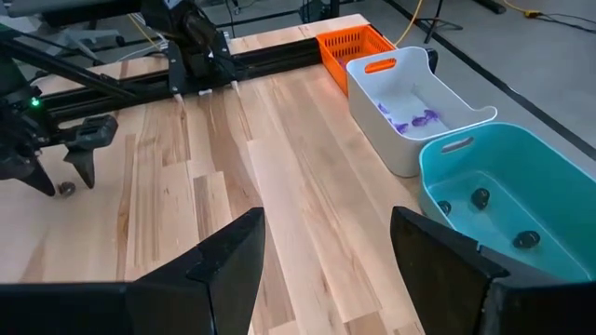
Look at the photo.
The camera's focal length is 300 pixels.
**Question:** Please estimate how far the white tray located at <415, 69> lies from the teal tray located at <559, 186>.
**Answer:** 10.6 inches.

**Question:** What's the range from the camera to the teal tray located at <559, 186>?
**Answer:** 12.9 inches.

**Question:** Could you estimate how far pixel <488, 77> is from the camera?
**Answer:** 77.7 inches.

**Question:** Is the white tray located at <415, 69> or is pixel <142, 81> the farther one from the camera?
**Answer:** Pixel <142, 81>.

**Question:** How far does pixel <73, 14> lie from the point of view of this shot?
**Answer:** 30.7 inches.

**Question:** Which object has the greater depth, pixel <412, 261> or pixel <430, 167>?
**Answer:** Pixel <430, 167>.

